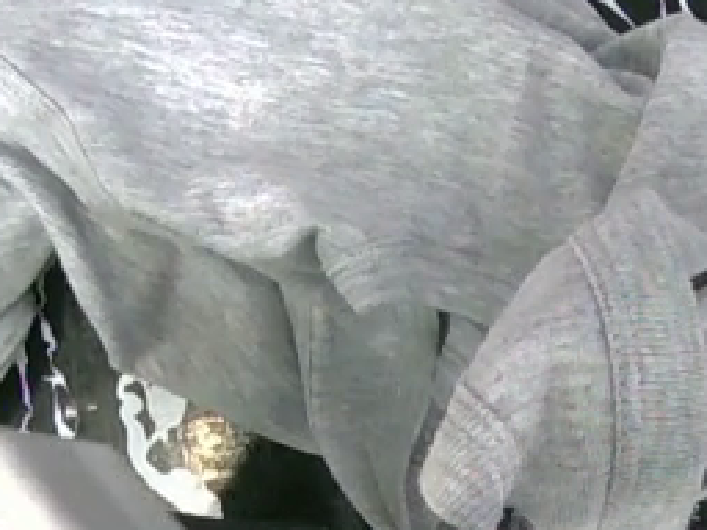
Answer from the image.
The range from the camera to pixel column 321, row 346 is 0.287 metres.
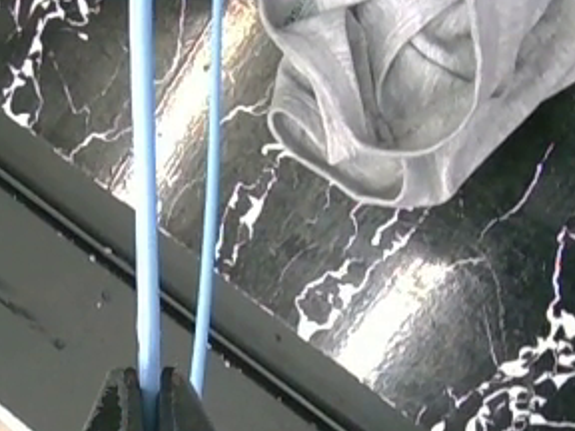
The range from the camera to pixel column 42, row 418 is 0.462 metres.
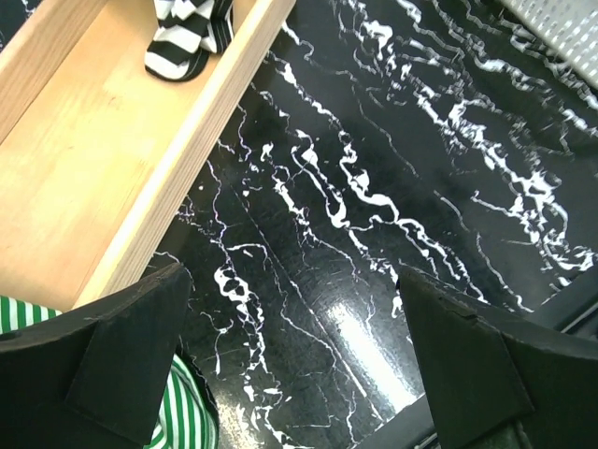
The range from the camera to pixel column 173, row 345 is 0.132 metres.
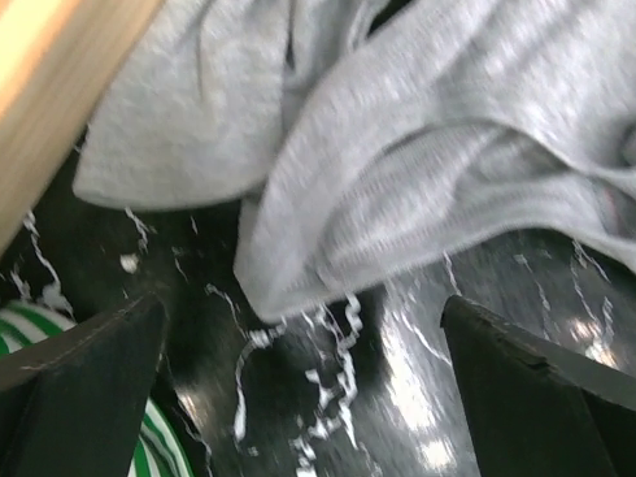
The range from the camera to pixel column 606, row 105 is 0.182 metres.
